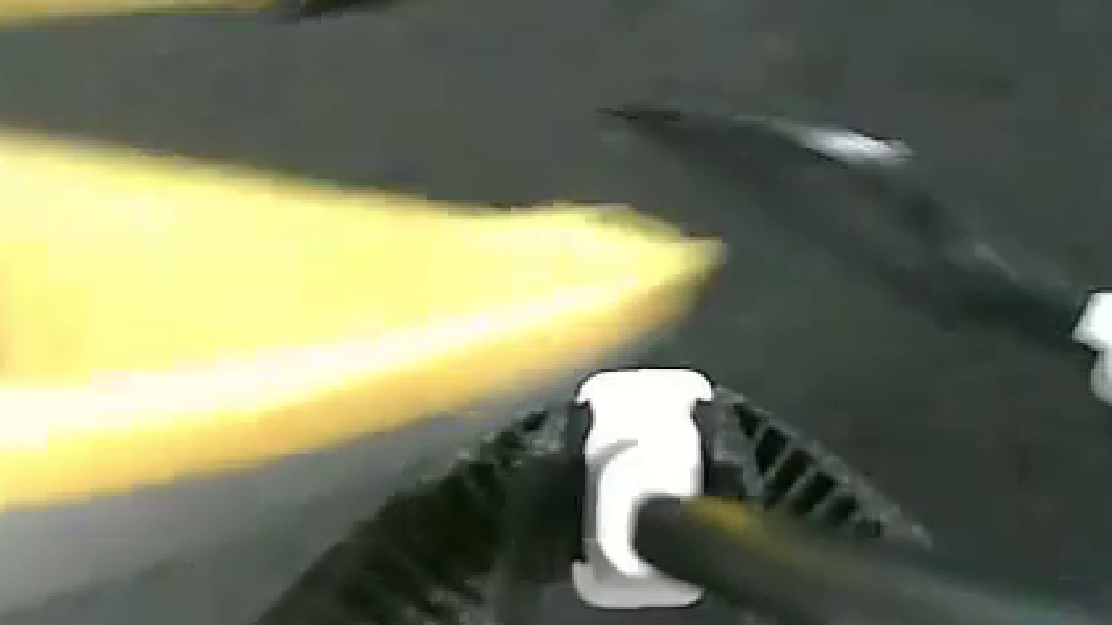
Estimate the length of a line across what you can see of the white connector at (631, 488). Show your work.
Physical span ≈ 1.1 cm
Endpoints: (590, 488), (700, 490)
Apparent span = √((700 - 590)² + (490 - 488)²) = 110 px
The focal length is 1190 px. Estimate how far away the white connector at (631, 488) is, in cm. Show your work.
Distance from the camera = focal length × physical span / apparent span = 1190 × 1.1 / 110 = 11.9 cm
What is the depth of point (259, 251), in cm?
7.9
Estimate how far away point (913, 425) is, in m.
0.250
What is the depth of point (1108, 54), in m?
0.288
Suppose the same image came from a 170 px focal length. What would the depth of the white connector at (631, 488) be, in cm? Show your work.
Distance from the camera = focal length × physical span / apparent span = 170 × 1.1 / 110 = 1.7 cm
